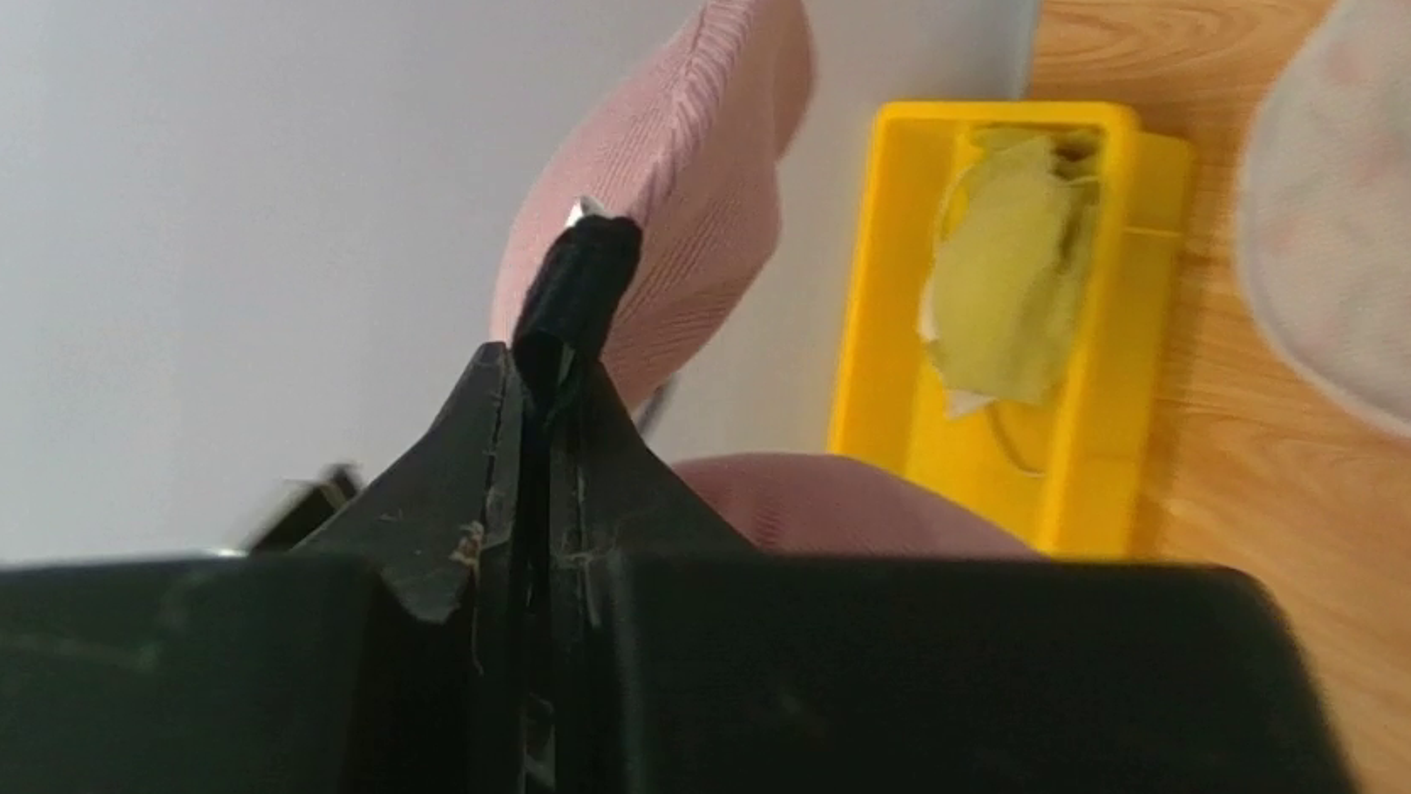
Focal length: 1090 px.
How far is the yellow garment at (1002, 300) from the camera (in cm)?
61.4
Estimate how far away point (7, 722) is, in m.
0.031
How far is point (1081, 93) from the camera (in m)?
0.665
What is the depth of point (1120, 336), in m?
0.568
